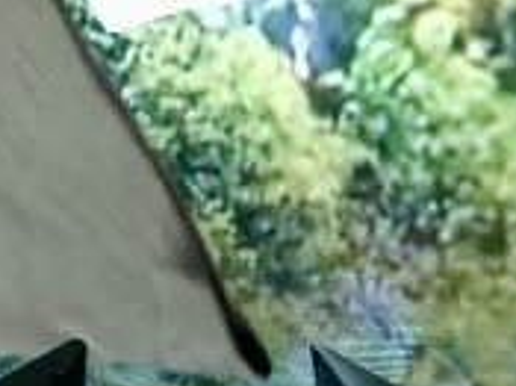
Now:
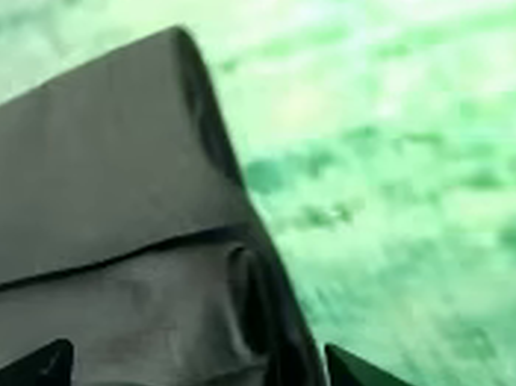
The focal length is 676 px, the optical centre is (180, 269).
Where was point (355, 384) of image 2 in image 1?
on the gripper
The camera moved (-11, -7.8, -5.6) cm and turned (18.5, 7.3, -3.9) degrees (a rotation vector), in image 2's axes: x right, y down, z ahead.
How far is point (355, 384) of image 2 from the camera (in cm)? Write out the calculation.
Match in image 1: it moves with the camera, so can't triangulate
Estimated depth ≈ 14.1 cm
